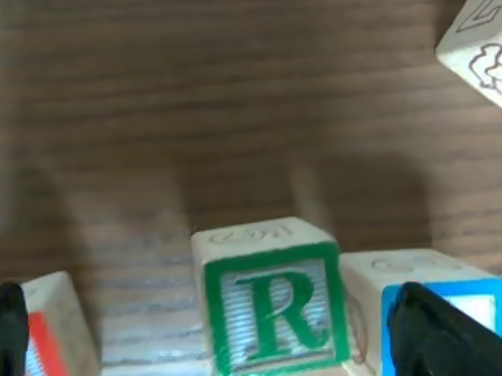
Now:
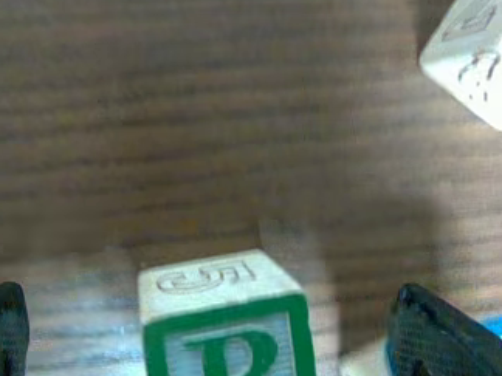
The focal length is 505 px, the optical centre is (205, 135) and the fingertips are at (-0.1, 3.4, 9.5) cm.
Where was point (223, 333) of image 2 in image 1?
[269, 274]
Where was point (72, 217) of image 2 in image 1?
[131, 186]
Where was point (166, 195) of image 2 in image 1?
[212, 169]
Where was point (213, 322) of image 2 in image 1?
[259, 265]
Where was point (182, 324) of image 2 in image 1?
[233, 266]
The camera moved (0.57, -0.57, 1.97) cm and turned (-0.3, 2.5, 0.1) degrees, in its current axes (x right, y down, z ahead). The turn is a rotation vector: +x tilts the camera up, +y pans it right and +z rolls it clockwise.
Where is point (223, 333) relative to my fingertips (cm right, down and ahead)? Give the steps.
Same point in image 1: (269, 274)
Lens distortion: small
With the camera's turn undone = (269, 274) rotated by (0.3, -2.5, -0.1) degrees = (247, 270)
Parallax in y = 270 - 333 = -63 px
Pixels from centre = 270 - 135 = 135 px
Depth = (focal length * move down - pixels from centre * move ahead) / parallax = (505 * (-0.57) - 135 * 1.97) / (-63) = (-287.85 - 265.95) / (-63) = -553.8 / (-63) = 8.8 cm
Right of the camera = (x - centre x) * depth / focal length = (223 - 205) * 8.8 / 505 = 0.3 cm
Down from the camera = (y - centre y) * depth / focal length = (333 - 135) * 8.8 / 505 = 3.5 cm
Offset = (right, down, depth) - fingertips = (0.3, 3.5, 8.8) - (-0.1, 3.4, 9.5) = (0.4, 0.1, -0.7) cm
Is that point where the fingertips would close? yes
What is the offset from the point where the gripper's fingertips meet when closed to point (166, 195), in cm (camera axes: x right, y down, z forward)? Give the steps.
Same point in image 1: (212, 169)
Lens distortion: small
With the camera's turn undone = (212, 169) rotated by (0.3, -2.5, -0.1) degrees = (190, 166)
Parallax in y = 166 - 195 = -29 px
Pixels from centre = 166 - 135 = 31 px
Depth = (focal length * move down - pixels from centre * move ahead) / parallax = (505 * (-0.57) - 31 * 1.97) / (-29) = (-287.85 - 61.07) / (-29) = -348.92 / (-29) = 12.0 cm
Right of the camera = (x - centre x) * depth / focal length = (166 - 205) * 12.0 / 505 = -0.9 cm
Down from the camera = (y - centre y) * depth / focal length = (195 - 135) * 12.0 / 505 = 1.4 cm
Offset = (right, down, depth) - fingertips = (-0.9, 1.4, 12.0) - (-0.1, 3.4, 9.5) = (-0.8, -2.0, 2.5) cm
Is that point where the fingertips would close? no
